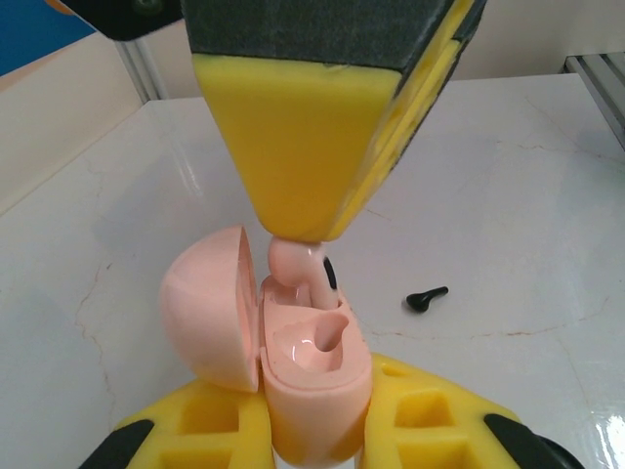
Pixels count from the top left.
1. What is the distance between the camera and the pale pink charging case seen at (318,377) in centimeters? Digits only.
6.6
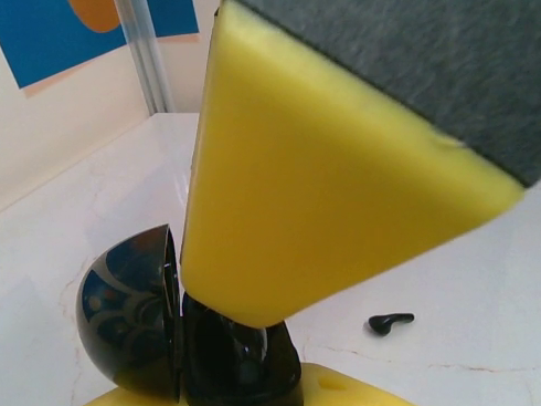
2. What is the distance between the camera and the lid seen at (126,316) in centimeters? Digits only.
6.5
